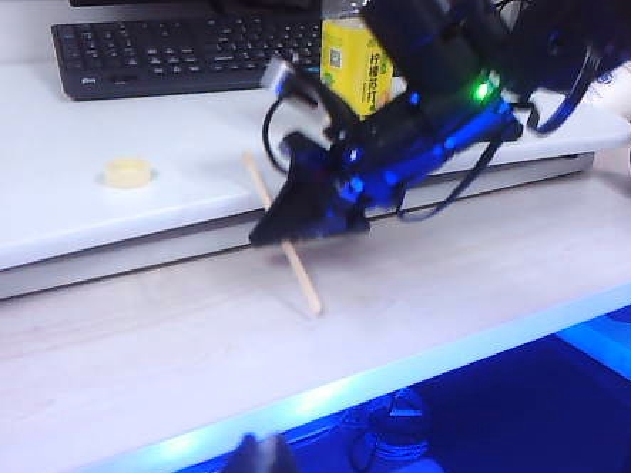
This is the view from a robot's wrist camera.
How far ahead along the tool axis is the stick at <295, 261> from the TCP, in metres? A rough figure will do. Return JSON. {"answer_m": 0.35}
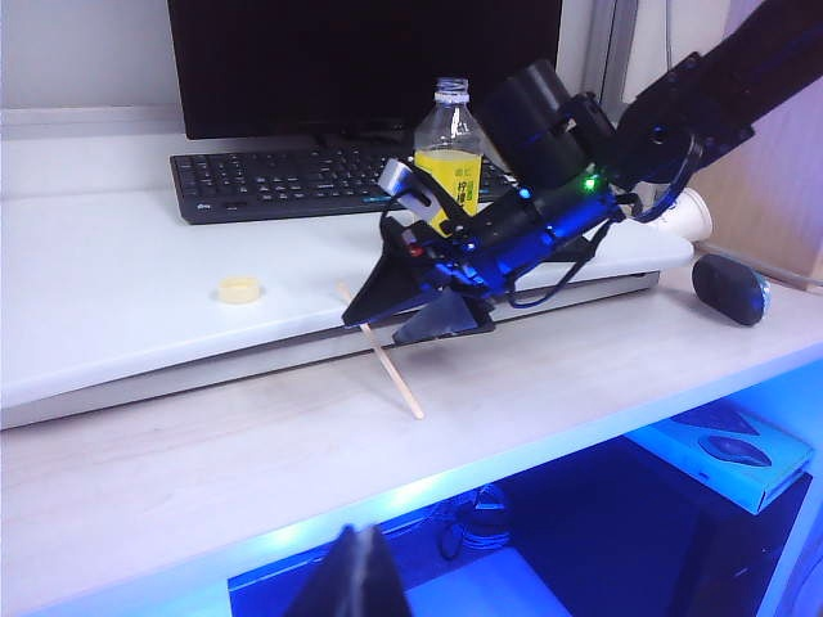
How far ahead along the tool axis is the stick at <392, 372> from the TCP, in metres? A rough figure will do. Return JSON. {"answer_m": 0.34}
